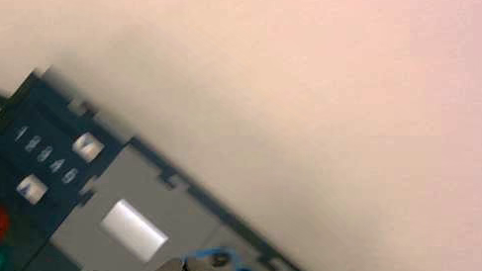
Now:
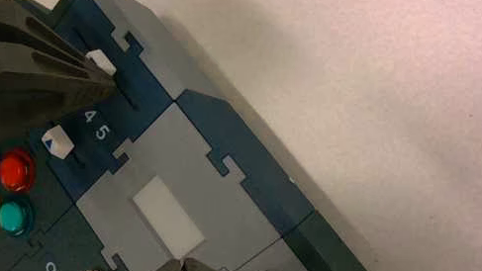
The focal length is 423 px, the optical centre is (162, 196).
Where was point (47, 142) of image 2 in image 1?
[22, 190]
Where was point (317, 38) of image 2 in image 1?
[206, 104]
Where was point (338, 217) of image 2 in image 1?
[248, 222]
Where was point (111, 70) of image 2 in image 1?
[72, 130]
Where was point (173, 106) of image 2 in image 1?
[127, 147]
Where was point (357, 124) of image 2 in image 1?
[245, 156]
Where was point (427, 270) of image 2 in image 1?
[313, 246]
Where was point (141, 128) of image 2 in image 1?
[102, 167]
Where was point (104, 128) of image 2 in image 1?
[73, 170]
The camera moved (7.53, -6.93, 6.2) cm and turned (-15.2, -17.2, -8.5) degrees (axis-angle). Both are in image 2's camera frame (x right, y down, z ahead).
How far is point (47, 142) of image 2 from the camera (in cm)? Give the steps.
In image 1: (22, 190)
Lens distortion: small
Without the rotation = (22, 190) rotated by (15.2, 17.2, 8.5) degrees = (162, 66)
Shift in x = 162 − 47 = 115 px
Pixels from centre = 162 − 162 = 0 px
Depth = (focal length × move right − pixels from centre × move ahead) ÷ shift = (423 × 7.53 − 0 × 6.2) ÷ 115 = (3185.19 − 0) ÷ 115 = 3185.19 ÷ 115 = 27.7 cm
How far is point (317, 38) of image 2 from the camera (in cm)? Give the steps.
In image 1: (206, 104)
Lens distortion: small
Without the rotation = (206, 104) rotated by (15.2, 17.2, 8.5) degrees = (381, -20)
Shift in x = 381 − 317 = 64 px
Pixels from centre = 381 − 162 = 219 px
Depth = (focal length × move right − pixels from centre × move ahead) ÷ shift = (423 × 7.53 − 219 × 6.2) ÷ 64 = (3185.19 − 1357.8) ÷ 64 = 1827.39 ÷ 64 = 28.6 cm
